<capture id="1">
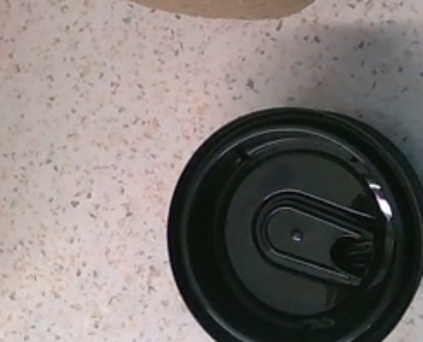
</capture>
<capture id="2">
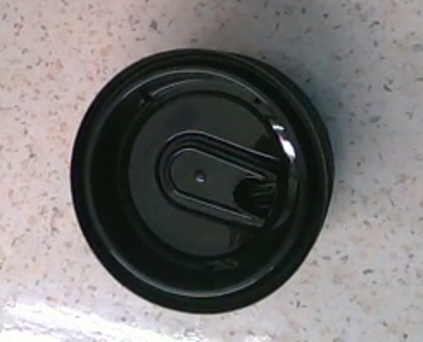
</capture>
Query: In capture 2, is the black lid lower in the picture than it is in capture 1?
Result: No
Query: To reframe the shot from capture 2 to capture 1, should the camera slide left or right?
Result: Left
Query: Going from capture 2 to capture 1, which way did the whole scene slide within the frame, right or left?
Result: Right
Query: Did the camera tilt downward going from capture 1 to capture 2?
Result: Yes
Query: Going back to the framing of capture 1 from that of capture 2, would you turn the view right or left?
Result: Left
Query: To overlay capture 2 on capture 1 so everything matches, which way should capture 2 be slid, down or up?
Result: Down
